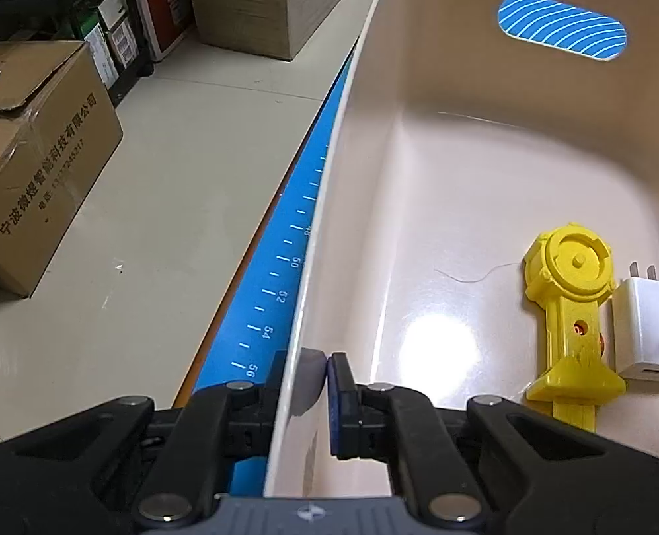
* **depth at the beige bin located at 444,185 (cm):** 27.1
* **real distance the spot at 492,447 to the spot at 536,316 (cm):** 17.3
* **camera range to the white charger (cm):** 20.1
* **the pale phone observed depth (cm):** can't see any pale phone
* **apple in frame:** false
